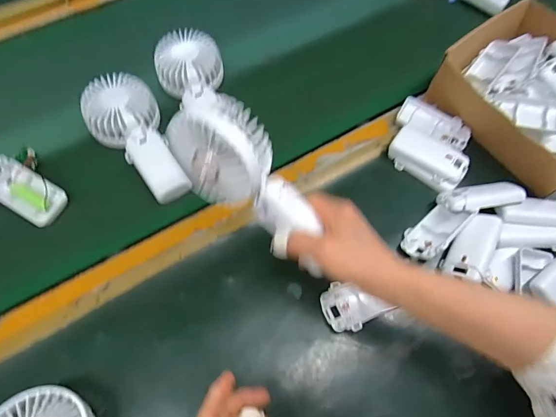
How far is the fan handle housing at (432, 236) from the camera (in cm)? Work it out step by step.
Endpoints: (400, 249), (474, 214)
Actual size ≈ 9.3 cm
Apparent size = √((474 - 400)² + (249 - 214)²) = 82 px
Focal length ≈ 380 px
Depth = focal length · actual size / apparent size = 380 · 9.3 / 82 = 43.1 cm
